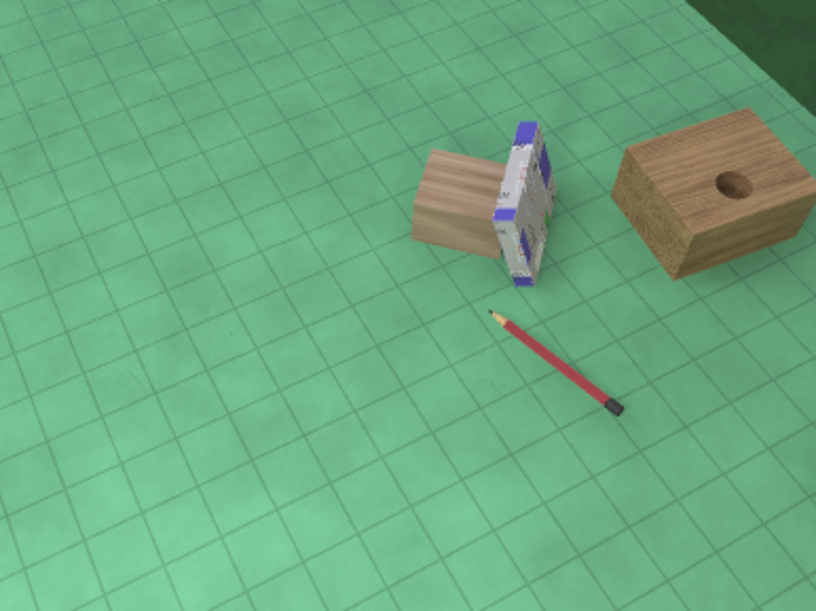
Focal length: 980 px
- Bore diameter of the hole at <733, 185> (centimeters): 2.6 cm
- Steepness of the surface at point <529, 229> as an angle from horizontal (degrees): 71°
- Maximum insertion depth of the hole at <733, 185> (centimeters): 2.1 cm
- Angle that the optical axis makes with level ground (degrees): 56°
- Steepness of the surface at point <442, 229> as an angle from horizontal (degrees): 90°
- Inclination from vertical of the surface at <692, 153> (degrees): 90°
